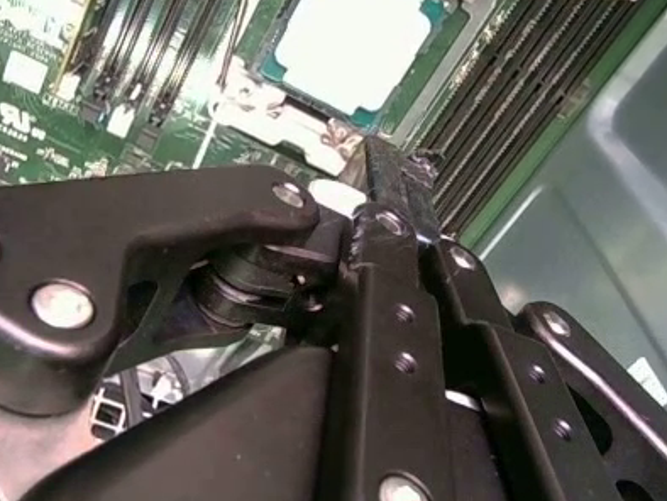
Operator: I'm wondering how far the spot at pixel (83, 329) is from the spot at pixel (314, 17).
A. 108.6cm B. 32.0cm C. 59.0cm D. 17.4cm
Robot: D
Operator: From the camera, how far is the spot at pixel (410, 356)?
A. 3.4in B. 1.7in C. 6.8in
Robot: A
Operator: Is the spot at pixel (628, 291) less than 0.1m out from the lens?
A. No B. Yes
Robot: A
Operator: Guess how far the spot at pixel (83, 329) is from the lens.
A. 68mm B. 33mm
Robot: A
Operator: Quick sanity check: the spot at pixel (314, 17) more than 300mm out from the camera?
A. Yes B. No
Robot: B
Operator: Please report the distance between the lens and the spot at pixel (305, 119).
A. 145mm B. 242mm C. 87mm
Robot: B
